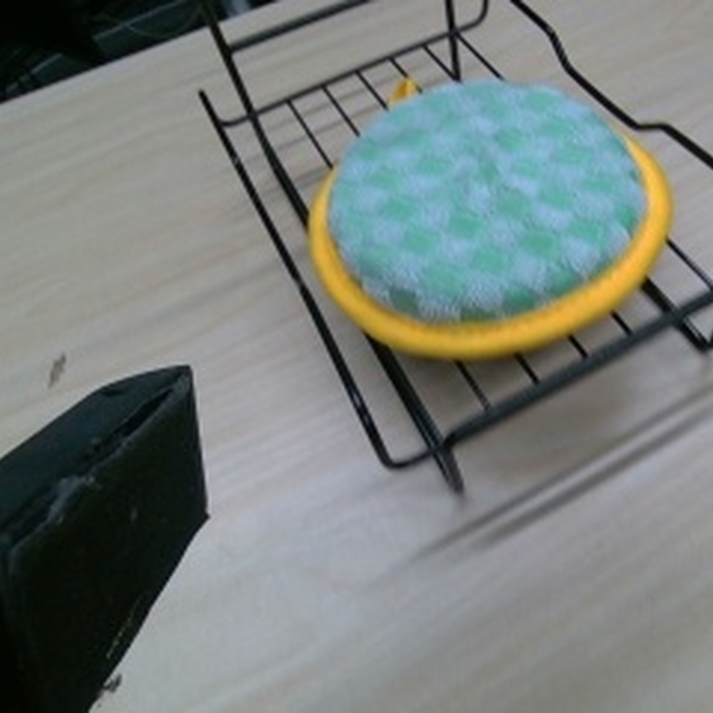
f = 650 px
How wide is the green-and-white checked knitted cloth at (488, 200) where the fingers would close on it? [centimeters]
Probably around 9.7 cm.

If you stretched a string from the green-and-white checked knitted cloth at (488, 200) straight to the rack at (295, 132), how long would it be? [centimeters]
The distance is about 17.4 cm.

How much distance separates the camera from the green-and-white checked knitted cloth at (488, 200)? [centimeters]
About 20.4 cm.

